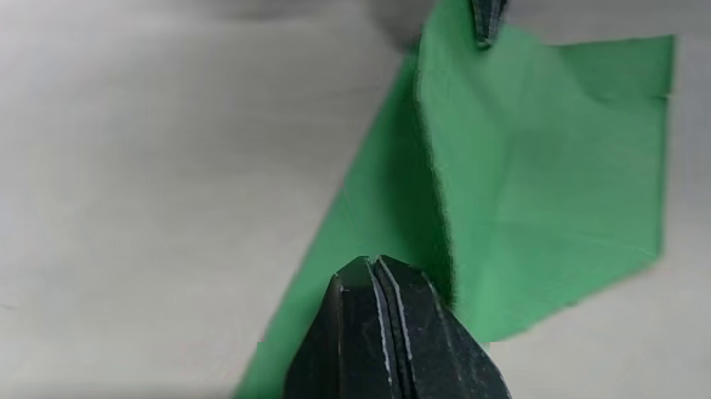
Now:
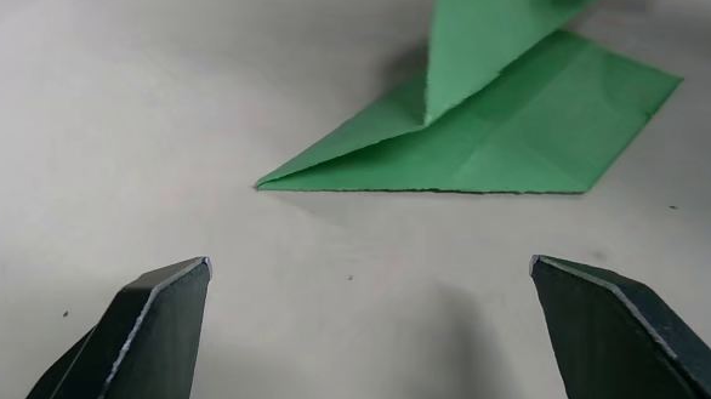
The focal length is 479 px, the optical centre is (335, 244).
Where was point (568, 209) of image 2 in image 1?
[649, 293]
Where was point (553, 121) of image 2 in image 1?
[557, 162]
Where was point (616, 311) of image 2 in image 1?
on the gripper
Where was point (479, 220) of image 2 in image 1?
[541, 370]
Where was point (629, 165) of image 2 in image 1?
[685, 186]
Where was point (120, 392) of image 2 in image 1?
on the gripper
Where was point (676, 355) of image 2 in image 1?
on the gripper
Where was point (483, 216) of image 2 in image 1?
[543, 361]
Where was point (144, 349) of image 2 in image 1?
on the gripper
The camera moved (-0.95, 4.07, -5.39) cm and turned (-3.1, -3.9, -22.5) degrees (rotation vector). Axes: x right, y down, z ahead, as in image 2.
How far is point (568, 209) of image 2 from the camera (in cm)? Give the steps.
Match in image 1: (649, 293)
Lens distortion: small
Corrected for the turn = (649, 293) rotated by (3.1, 3.9, 22.5) degrees = (653, 396)
Disparity in y = 396 - 209 = 187 px
Pixels from centre = 396 - 244 = 152 px
Depth = (focal length * move down - pixels from centre * move ahead) / disparity = (479 * 4.07 - 152 * (-5.39)) / 187 = (1949.53 - (-819.28)) / 187 = 2768.81 / 187 = 14.8 cm
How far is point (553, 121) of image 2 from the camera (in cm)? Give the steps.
Match in image 1: (557, 162)
Lens distortion: small
Corrected for the turn = (557, 162) rotated by (3.1, 3.9, 22.5) degrees = (619, 234)
Disparity in y = 234 - 121 = 113 px
Pixels from centre = 234 - 244 = -10 px
Depth = (focal length * move down - pixels from centre * move ahead) / disparity = (479 * 4.07 - (-10) * (-5.39)) / 113 = (1949.53 - 53.9) / 113 = 1895.63 / 113 = 16.8 cm
